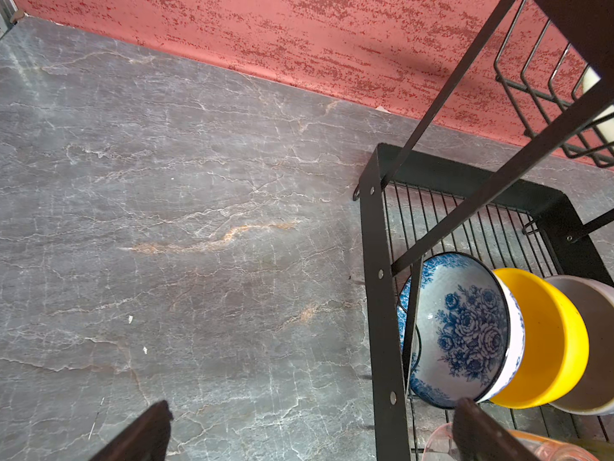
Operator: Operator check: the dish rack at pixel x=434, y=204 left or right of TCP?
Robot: right
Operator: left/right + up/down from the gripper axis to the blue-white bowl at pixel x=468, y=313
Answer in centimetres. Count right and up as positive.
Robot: (14.9, -7.9)
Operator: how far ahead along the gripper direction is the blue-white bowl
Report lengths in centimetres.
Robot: 15.1
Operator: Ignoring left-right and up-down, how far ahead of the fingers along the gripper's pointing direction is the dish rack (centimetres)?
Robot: 32.4
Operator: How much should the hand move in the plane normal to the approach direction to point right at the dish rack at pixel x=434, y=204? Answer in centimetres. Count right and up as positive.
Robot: (17.7, -3.5)
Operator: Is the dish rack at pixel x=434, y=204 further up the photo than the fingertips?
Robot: yes
